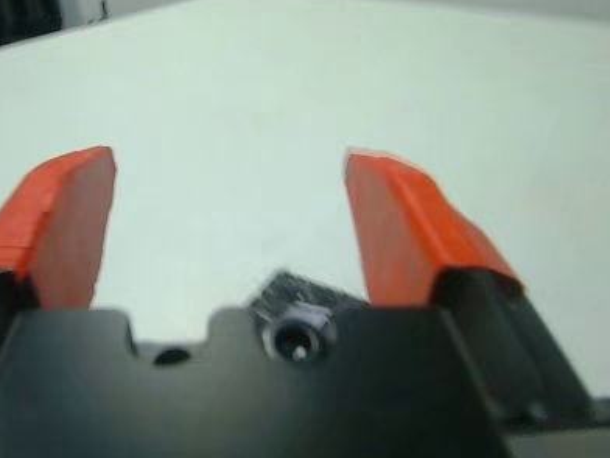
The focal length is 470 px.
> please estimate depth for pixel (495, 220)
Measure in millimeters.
300 millimeters
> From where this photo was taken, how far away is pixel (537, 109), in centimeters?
46.5 centimeters
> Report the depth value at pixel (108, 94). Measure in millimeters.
415 millimeters
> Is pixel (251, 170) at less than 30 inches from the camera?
yep
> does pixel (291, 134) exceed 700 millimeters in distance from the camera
nope
